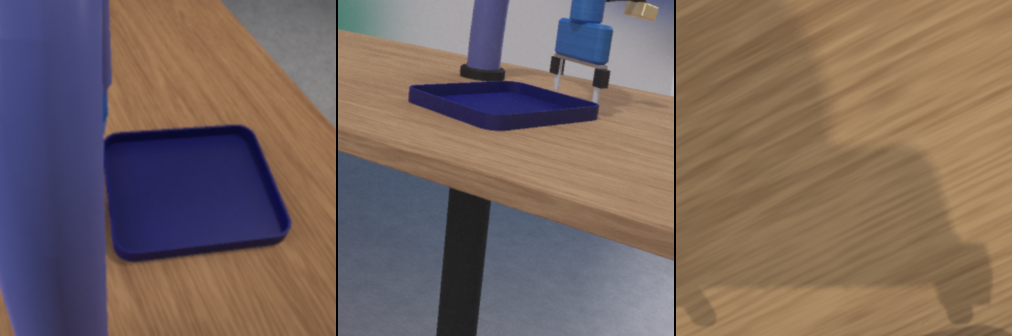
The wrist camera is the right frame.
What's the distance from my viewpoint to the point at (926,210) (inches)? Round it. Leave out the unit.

6

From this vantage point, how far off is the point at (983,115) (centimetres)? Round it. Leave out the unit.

15

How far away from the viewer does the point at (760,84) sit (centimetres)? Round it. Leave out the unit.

15

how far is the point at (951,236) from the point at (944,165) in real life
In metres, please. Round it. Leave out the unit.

0.03

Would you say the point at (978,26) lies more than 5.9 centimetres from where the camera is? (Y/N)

Y.

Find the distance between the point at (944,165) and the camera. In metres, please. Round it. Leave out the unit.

0.15

